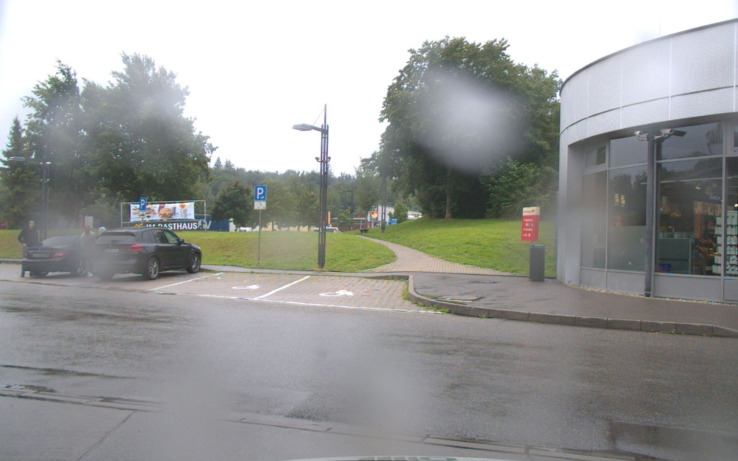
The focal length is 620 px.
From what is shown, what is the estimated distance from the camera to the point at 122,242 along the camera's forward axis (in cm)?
1944

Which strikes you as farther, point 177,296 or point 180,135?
point 180,135

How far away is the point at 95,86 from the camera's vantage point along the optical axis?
4873 cm

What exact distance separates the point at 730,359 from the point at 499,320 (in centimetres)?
368

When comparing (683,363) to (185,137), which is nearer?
(683,363)

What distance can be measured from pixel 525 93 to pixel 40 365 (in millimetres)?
39259

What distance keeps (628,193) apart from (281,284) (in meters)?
12.6

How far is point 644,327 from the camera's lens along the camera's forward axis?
9853 millimetres

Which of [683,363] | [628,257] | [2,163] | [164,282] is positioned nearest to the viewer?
[683,363]

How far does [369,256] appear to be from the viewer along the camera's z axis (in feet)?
83.4

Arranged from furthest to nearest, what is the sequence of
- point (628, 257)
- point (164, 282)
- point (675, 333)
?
1. point (164, 282)
2. point (628, 257)
3. point (675, 333)

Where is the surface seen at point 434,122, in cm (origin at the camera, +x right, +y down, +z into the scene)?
(405, -670, 4189)

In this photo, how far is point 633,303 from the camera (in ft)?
39.5

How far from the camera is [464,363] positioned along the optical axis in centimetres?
733

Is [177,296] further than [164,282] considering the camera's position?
No

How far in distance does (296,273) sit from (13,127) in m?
36.4

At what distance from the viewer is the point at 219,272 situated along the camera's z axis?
900 inches

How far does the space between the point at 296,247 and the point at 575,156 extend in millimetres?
14507

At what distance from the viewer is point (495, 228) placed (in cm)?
3510

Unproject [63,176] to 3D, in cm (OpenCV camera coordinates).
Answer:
(-2604, -401, 5188)

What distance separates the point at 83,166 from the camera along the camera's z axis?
191 ft

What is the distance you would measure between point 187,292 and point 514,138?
120 feet

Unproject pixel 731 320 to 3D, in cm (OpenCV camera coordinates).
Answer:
(574, 145, 999)
